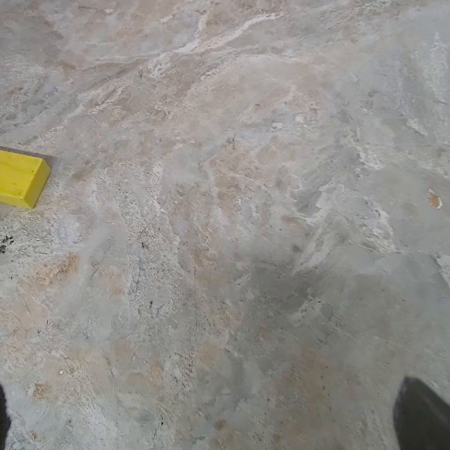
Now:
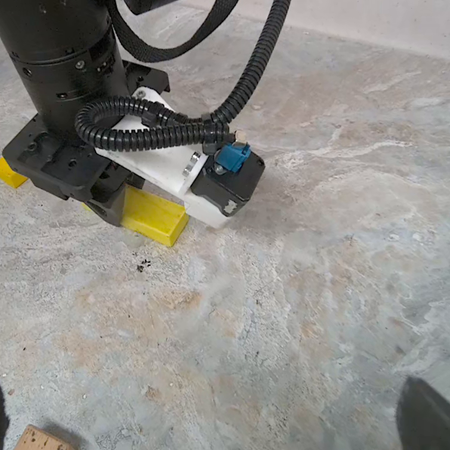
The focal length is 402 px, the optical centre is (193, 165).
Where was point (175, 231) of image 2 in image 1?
[32, 190]
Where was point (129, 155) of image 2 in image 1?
moved
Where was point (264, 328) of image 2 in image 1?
[155, 272]
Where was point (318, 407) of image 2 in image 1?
[222, 339]
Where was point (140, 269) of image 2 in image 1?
[2, 250]
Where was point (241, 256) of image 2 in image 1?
[117, 197]
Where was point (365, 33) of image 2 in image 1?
out of view
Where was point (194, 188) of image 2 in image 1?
moved
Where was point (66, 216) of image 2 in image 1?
out of view
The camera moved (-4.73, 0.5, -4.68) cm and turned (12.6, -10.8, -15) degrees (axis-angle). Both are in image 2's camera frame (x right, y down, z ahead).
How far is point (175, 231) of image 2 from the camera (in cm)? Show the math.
Same point in image 1: (32, 190)
Lens distortion: small, but non-square pixels can throw off triangulation
Estimated depth ≈ 30.9 cm
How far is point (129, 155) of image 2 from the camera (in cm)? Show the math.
Same point in image 1: it moved, so can't triangulate
Estimated depth ≈ 23.9 cm
